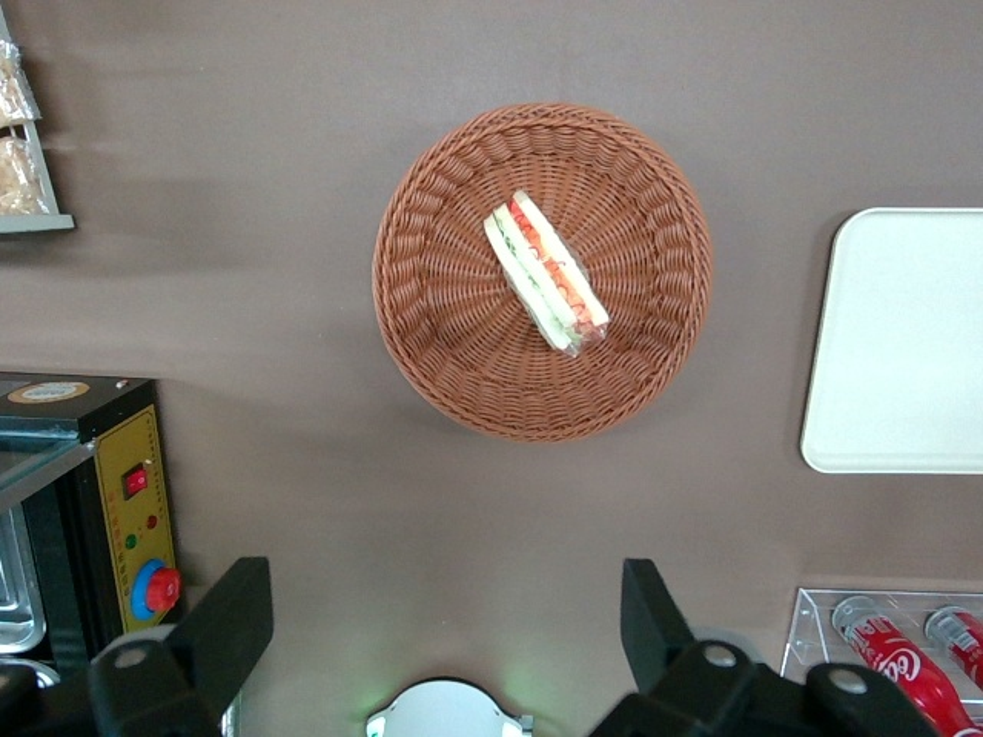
forward gap from the jaw tips along the approach axis to the basket at (446, 361): 41.4 centimetres
fingertip offset to the sandwich at (546, 275): 5.4 centimetres to the right, 7.9 centimetres up, 32.4 centimetres forward
left or right from the gripper to the basket at (446, 361): Left
